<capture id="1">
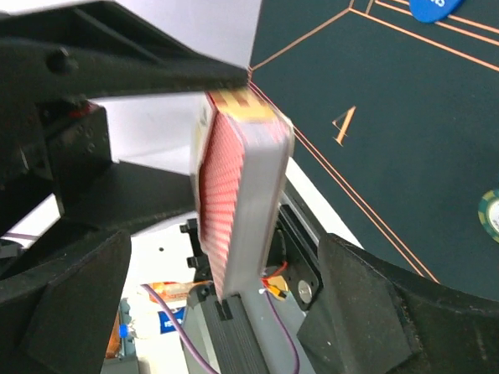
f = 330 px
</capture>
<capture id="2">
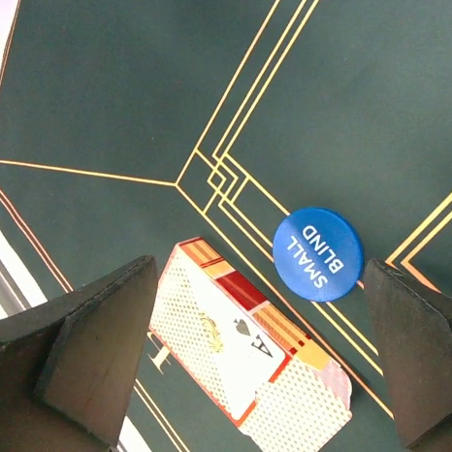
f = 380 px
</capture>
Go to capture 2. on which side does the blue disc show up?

right

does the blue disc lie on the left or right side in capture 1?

right

